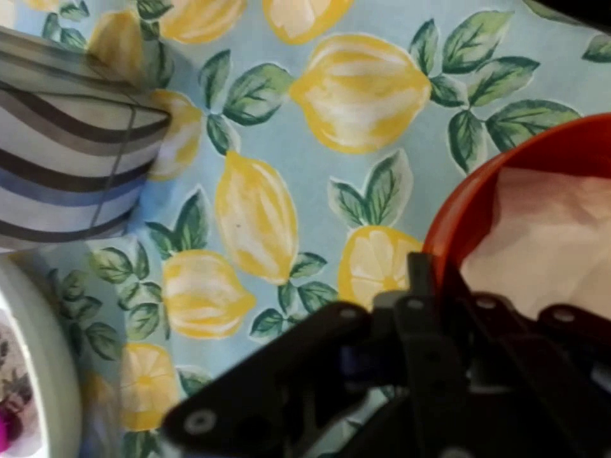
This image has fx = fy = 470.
### For my depth test, please say which of the red lid at (x=610, y=145) and the white dish at (x=47, y=356) is the farther object.
My answer is the white dish.

### Estimate the camera's range to the rumpled white napkin at (x=585, y=248). (Unit: cm)
Around 17.8 centimetres.

### What distance separates the rumpled white napkin at (x=585, y=248) from the spot at pixel (x=298, y=248)? (Unit: cm)
The distance is about 17.9 centimetres.

### From this vantage point, how far off is the spot at pixel (x=28, y=68)? (Unit: cm)
The spot at pixel (x=28, y=68) sits about 29.4 centimetres away.

### How far off is the red lid at (x=610, y=145) from the white dish at (x=47, y=356)? (Unit: cm)
39.0 centimetres or so.

### The spot at pixel (x=529, y=302) and the spot at pixel (x=298, y=248): which of them is farther from the lens?
It would be the spot at pixel (x=298, y=248).

### In this picture, how far from the camera is the spot at pixel (x=560, y=247)? (Unit: cm)
I'd say 18.1 centimetres.

### Quick one: depth of the spot at pixel (x=439, y=194)? (Unit: cm)
The camera is 26.3 centimetres from the spot at pixel (x=439, y=194).

